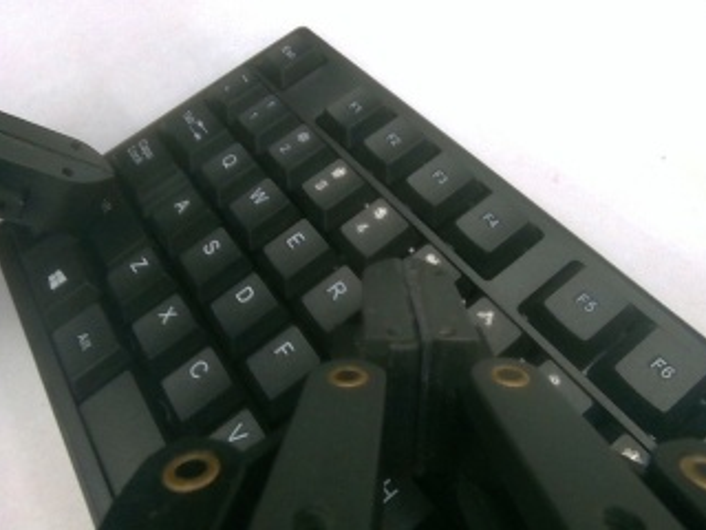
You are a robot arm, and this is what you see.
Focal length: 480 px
(1) What depth would a depth sensor at the camera report for the point at x=18, y=290? In centimetres, please. Digits only.
Solution: 14.0
(2) ok so the point at x=356, y=179 and the point at x=634, y=369, which one is further away from the camera in this shot
Solution: point at x=356, y=179
(3) Is the point at x=197, y=40 nearer the camera than the point at x=378, y=321 is?
Solution: no
